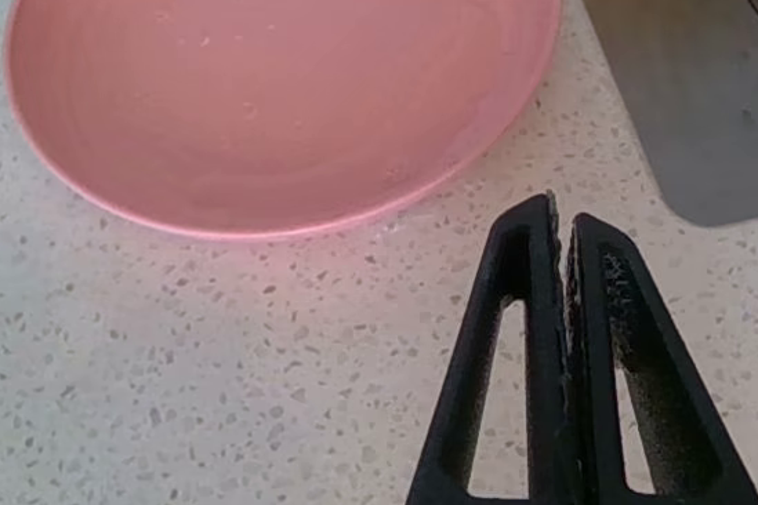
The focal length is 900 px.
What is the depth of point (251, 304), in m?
0.304
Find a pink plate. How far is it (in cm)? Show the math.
Position in the image: (289, 10)
Edges: (8, 41), (558, 19)
Size in pixels = √((558 − 8)² + (41 − 19)²) = 550 px
Physical size ≈ 20.6 cm
Distance from the camera = focal length × physical size / size in pixels = 900 × 20.6 / 550 = 33.7 cm
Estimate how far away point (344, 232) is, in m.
0.316
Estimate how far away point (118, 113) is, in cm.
33.9
